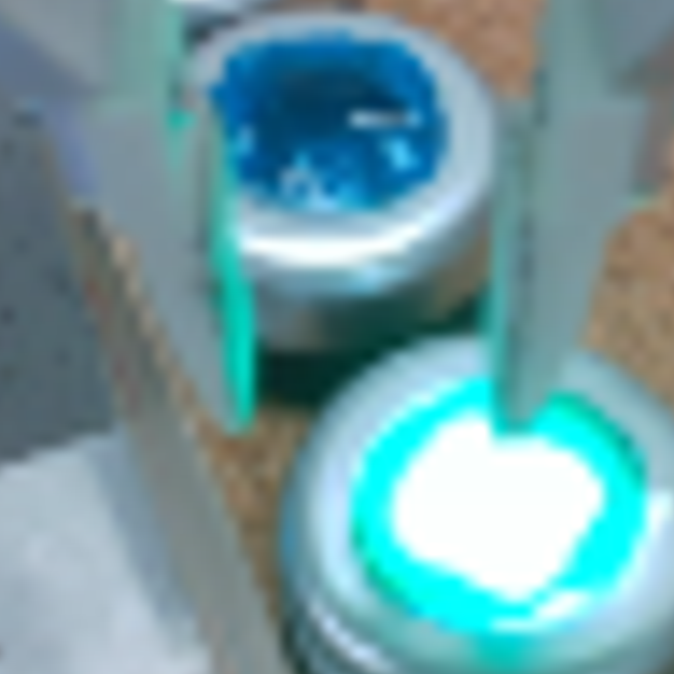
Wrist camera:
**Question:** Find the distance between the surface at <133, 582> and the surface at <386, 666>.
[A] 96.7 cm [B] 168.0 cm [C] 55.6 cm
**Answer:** [C]

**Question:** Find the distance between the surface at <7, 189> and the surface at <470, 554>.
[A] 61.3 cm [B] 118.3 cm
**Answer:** [B]

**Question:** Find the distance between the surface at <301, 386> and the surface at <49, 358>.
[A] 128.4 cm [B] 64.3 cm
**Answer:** [A]

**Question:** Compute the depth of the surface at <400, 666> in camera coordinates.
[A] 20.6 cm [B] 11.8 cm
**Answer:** [A]

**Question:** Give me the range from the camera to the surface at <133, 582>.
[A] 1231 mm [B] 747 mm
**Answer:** [B]

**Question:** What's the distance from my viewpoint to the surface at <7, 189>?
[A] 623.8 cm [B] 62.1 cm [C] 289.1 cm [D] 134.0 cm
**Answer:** [D]

